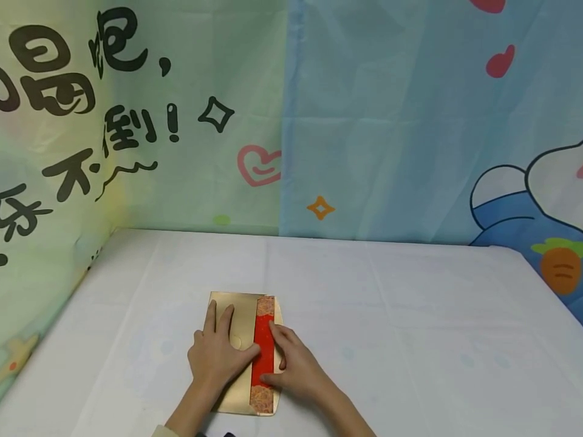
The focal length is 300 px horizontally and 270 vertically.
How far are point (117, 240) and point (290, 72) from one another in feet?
1.925

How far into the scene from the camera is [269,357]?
0.518 metres

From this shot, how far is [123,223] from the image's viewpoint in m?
0.723

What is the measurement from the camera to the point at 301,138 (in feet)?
1.961

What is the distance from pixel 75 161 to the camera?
47.1 cm

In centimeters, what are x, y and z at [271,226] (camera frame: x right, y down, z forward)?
(-5.3, 2.3, 76.6)

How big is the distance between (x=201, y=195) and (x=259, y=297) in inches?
11.93

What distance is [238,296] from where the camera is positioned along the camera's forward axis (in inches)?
23.13

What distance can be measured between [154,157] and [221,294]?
355mm

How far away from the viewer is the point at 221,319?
0.521m

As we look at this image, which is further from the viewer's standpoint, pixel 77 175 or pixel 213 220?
pixel 213 220

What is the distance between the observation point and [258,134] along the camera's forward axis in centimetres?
60.0

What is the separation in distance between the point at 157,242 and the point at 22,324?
32.8 cm

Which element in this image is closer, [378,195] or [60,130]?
[60,130]

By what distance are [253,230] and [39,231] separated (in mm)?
456

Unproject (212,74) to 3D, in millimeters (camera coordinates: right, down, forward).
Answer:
(-137, -278, 512)

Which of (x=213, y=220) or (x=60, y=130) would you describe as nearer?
(x=60, y=130)

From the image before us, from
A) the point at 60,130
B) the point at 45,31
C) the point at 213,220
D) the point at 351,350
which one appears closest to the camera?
the point at 45,31

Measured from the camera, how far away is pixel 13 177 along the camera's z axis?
395 millimetres

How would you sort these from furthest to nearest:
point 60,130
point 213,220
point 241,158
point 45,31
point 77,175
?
1. point 213,220
2. point 241,158
3. point 77,175
4. point 60,130
5. point 45,31

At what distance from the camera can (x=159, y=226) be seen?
0.753 metres

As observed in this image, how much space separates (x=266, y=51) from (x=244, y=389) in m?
0.605

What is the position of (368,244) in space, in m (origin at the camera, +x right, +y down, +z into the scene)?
(0.186, 0.074, 0.790)
